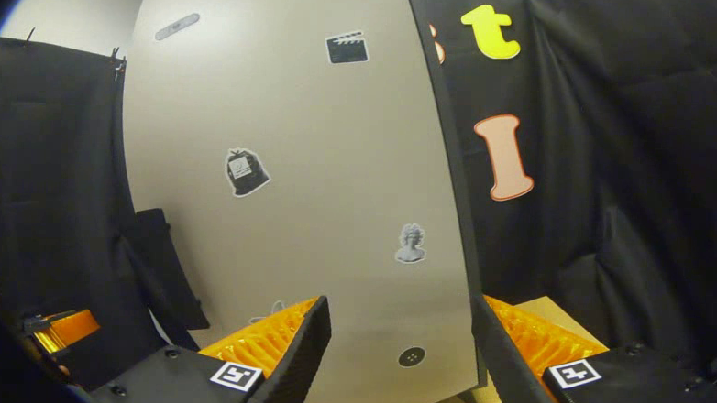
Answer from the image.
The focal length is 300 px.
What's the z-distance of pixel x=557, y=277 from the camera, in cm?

About 85.0 cm

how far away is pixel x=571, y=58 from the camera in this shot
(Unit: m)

About 0.653 m

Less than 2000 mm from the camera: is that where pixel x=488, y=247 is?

Yep

